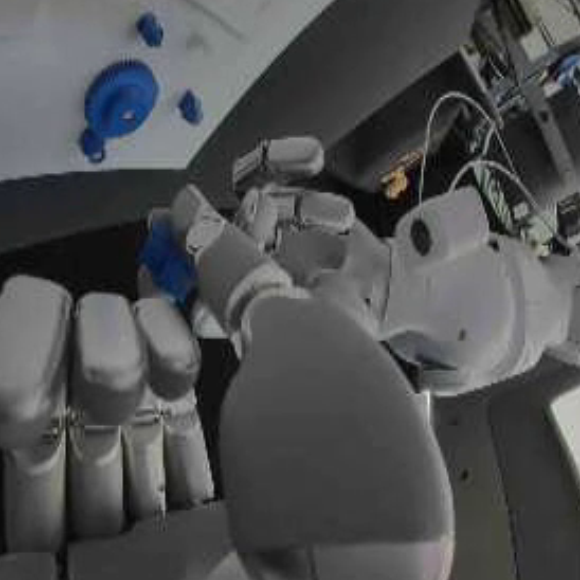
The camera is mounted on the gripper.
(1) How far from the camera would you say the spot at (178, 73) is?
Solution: 20.5 cm
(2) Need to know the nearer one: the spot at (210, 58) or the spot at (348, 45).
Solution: The spot at (210, 58)
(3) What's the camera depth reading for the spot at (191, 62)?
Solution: 20.3 cm
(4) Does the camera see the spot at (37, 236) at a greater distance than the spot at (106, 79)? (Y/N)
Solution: Y
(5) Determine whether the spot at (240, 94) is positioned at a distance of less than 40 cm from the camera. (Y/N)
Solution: Y
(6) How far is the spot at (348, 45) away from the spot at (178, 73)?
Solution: 22.6 cm
